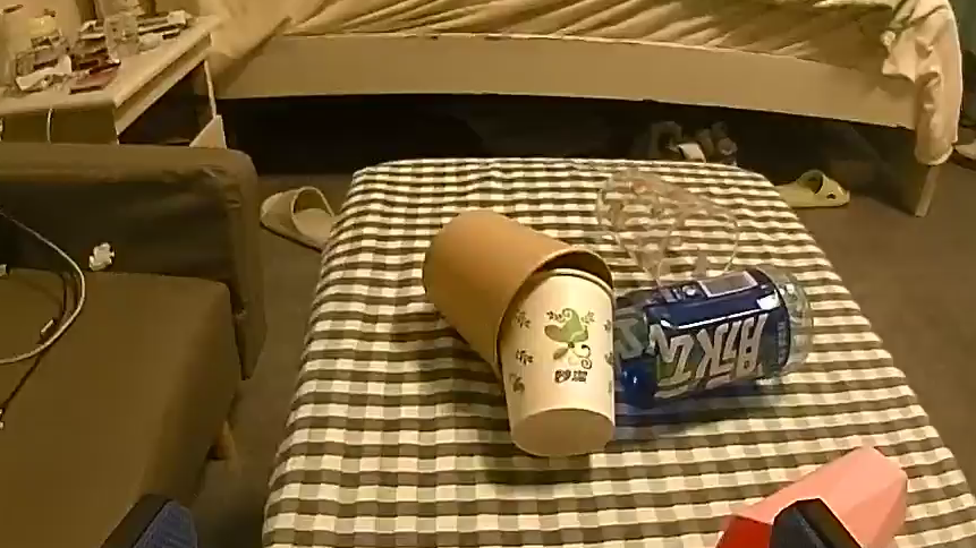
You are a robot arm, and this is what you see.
Prompt: If the robot turned its wrist camera as little as possible so that the blue bottle located at (x=736, y=328) just slipped out of view, would it turn left or right? Answer in JSON.
Response: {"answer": "left"}

Prompt: To carry something from the blue bottle located at (x=736, y=328) over to the paper cup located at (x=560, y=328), which direction in the camera image does the arm travel, right or left? Answer in JSON.
Response: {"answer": "left"}

